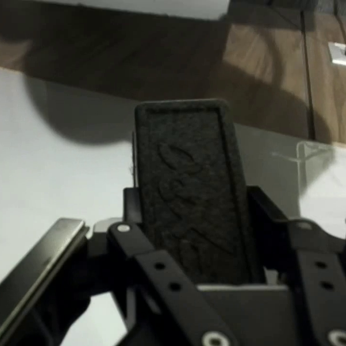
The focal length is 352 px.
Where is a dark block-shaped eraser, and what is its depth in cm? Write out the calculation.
Position in the image: (188, 158)
Edges: (140, 205), (244, 184)
Span in pixels = sqrt((244 - 140)^2 + (205 - 184)^2) = 106 px
Physical span ≈ 4.9 cm
Distance = focal length * physical span / span in pixels = 352 * 4.9 / 106 = 16.3 cm
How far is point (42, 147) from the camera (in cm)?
46.9
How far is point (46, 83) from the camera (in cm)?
61.9
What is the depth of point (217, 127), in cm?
17.4
